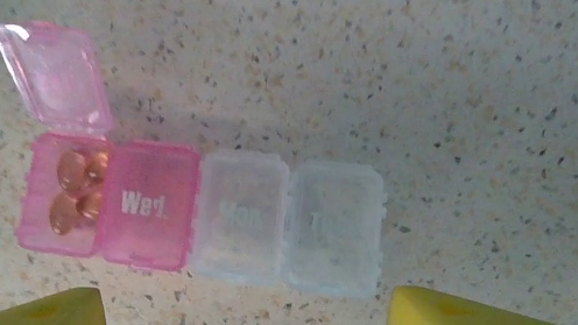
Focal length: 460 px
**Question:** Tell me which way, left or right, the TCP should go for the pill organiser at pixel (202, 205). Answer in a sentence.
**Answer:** From the hand's current position, the pill organiser at pixel (202, 205) is to the left.

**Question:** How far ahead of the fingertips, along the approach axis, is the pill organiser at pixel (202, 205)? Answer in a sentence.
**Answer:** The remaining forward travel before the fingers are even with the pill organiser at pixel (202, 205) is 50 mm.

